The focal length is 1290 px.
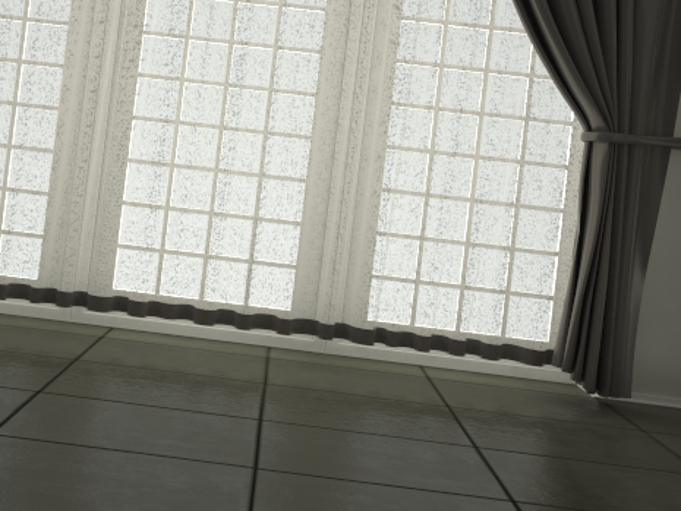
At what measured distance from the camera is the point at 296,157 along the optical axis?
4.76m

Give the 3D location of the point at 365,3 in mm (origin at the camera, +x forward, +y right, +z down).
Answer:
(4664, 92, -915)

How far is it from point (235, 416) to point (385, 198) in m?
1.37

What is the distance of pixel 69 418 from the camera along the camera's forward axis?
326 centimetres

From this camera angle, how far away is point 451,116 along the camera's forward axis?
471cm

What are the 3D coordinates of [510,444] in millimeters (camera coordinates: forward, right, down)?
(3716, 467, 519)

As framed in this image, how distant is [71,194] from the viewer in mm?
4723

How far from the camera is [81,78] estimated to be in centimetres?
499

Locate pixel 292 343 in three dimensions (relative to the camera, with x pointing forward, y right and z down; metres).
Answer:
(5.07, -0.19, 0.34)

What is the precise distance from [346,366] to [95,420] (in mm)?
1665

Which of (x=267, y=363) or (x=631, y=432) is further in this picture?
(x=267, y=363)

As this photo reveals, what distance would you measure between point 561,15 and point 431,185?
0.77 meters

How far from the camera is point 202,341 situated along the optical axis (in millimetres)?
4977

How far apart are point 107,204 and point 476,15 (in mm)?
1505

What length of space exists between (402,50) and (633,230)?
1025 millimetres

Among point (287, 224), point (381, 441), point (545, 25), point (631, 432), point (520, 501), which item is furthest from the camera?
point (287, 224)

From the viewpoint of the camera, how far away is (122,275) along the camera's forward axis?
15.7ft

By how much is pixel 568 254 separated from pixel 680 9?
0.96 m

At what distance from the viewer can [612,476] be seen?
346 centimetres

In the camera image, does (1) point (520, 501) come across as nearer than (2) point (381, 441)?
Yes

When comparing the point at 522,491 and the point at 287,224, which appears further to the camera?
the point at 287,224

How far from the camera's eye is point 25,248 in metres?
4.76

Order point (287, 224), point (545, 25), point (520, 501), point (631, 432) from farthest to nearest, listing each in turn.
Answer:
1. point (287, 224)
2. point (545, 25)
3. point (631, 432)
4. point (520, 501)
